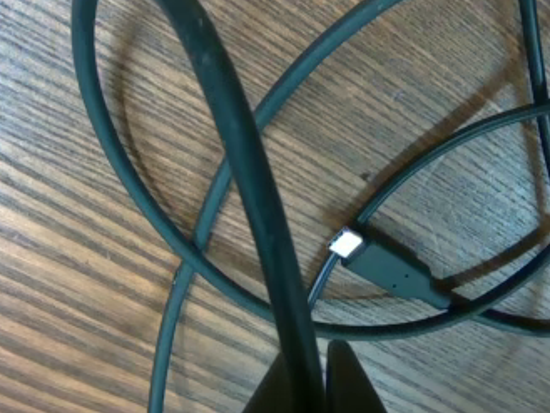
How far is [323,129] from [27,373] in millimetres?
107

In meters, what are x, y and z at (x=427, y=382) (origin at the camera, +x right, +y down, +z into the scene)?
(0.049, 0.056, 0.173)

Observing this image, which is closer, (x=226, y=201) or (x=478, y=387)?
(x=226, y=201)

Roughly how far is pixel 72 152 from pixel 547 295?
13.9 centimetres

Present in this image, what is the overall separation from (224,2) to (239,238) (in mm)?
59

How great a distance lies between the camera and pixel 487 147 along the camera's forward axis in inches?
5.36

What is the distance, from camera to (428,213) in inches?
5.67

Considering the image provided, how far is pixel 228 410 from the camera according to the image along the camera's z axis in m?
0.172

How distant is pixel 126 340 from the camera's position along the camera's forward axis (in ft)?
0.513

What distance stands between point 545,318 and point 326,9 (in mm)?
118

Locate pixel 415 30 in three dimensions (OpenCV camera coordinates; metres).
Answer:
(0.033, -0.041, 0.121)

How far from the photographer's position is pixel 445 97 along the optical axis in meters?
0.129

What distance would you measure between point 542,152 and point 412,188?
3.6 centimetres

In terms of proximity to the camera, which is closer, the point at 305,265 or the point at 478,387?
the point at 305,265

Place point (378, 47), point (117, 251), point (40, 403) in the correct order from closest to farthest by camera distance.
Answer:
point (378, 47)
point (117, 251)
point (40, 403)

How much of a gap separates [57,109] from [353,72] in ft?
0.221

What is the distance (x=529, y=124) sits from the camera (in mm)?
134

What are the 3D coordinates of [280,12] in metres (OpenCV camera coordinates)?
(0.001, -0.043, 0.118)

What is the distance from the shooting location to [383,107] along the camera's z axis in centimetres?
12.9

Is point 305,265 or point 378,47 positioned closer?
point 378,47

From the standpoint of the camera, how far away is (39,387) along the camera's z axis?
0.162 metres

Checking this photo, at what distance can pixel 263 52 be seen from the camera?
122 millimetres

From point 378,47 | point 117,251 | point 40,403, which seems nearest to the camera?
point 378,47
